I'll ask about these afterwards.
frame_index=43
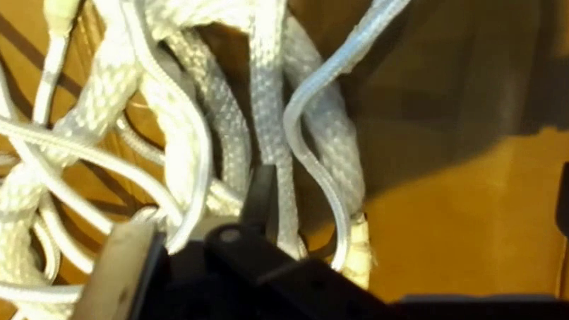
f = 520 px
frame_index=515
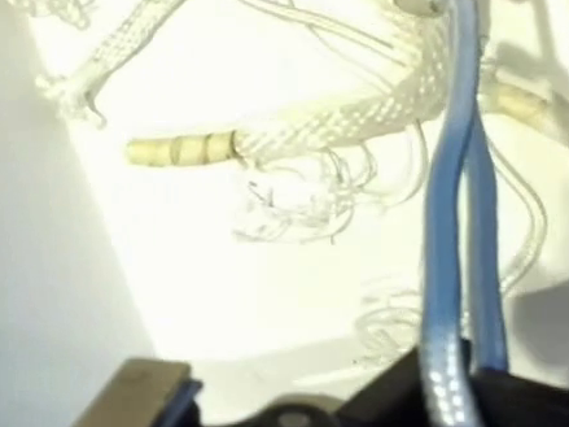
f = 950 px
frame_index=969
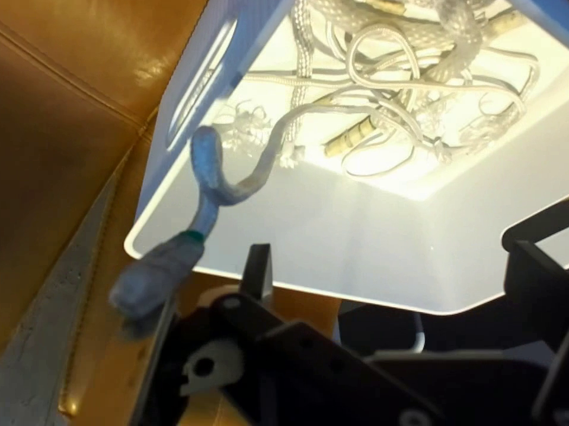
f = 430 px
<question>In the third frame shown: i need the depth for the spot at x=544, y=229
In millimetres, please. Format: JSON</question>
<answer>{"value_mm": 422}</answer>
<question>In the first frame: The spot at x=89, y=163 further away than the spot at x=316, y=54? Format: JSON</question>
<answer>{"value": true}</answer>
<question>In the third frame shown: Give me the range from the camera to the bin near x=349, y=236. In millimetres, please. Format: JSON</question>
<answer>{"value_mm": 479}</answer>
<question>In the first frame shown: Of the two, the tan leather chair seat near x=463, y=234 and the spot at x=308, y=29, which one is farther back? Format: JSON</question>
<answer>{"value": "tan leather chair seat near x=463, y=234"}</answer>
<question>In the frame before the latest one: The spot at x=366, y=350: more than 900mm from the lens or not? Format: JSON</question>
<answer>{"value": false}</answer>
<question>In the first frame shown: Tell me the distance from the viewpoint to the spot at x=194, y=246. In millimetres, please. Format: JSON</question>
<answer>{"value_mm": 122}</answer>
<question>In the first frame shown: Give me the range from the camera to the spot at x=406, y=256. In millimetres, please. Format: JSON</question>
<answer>{"value_mm": 256}</answer>
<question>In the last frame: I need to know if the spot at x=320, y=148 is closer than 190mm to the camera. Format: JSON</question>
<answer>{"value": false}</answer>
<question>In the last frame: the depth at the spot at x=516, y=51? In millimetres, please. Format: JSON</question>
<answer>{"value_mm": 371}</answer>
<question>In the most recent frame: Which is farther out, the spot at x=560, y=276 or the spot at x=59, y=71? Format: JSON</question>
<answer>{"value": "spot at x=59, y=71"}</answer>
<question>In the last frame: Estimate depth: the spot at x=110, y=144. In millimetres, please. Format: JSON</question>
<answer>{"value_mm": 387}</answer>
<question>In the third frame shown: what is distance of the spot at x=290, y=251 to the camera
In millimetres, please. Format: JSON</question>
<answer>{"value_mm": 432}</answer>
